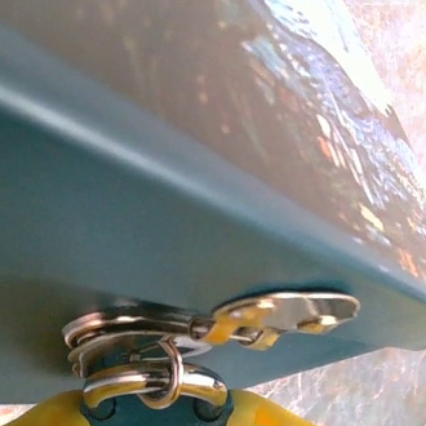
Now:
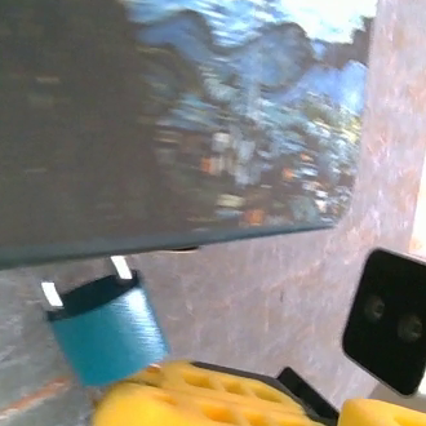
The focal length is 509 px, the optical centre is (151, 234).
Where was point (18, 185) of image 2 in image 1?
moved
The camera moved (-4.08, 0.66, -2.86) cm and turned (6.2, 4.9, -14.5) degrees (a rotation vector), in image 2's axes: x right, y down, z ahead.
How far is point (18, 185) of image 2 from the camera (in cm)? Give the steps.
In image 1: it moved, so can't triangulate
Depth ≈ 6.0 cm
